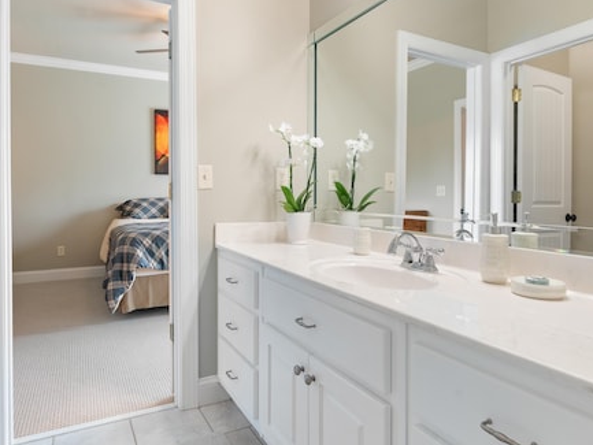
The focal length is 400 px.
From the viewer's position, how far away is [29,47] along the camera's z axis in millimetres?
4023

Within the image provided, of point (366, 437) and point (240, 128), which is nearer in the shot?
point (366, 437)

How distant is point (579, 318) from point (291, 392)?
0.87 metres

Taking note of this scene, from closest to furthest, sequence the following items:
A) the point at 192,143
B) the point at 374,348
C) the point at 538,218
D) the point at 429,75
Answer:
the point at 374,348 → the point at 538,218 → the point at 429,75 → the point at 192,143

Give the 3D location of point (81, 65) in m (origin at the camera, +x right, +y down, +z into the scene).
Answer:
(-2.53, -1.85, 4.53)

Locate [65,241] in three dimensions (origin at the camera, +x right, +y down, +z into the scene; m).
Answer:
(-2.72, 0.22, 4.64)

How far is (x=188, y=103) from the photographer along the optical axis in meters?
1.92

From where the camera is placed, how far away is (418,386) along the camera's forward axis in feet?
2.89

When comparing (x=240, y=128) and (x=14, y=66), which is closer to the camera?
(x=240, y=128)

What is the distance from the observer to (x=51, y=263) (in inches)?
181

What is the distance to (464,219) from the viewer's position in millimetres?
1492

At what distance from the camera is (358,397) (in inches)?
41.2

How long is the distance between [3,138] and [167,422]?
1.43 metres

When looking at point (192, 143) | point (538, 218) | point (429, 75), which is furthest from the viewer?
point (192, 143)

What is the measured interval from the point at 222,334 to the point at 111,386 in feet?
2.56

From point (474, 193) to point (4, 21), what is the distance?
196cm

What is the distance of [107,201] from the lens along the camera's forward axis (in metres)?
4.85

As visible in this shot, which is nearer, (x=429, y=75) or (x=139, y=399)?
(x=429, y=75)

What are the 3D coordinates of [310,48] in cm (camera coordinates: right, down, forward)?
(8, -100, 226)

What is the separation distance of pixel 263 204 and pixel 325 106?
2.12ft

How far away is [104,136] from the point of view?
15.6ft

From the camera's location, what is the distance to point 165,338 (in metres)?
2.98

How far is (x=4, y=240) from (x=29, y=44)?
341 centimetres
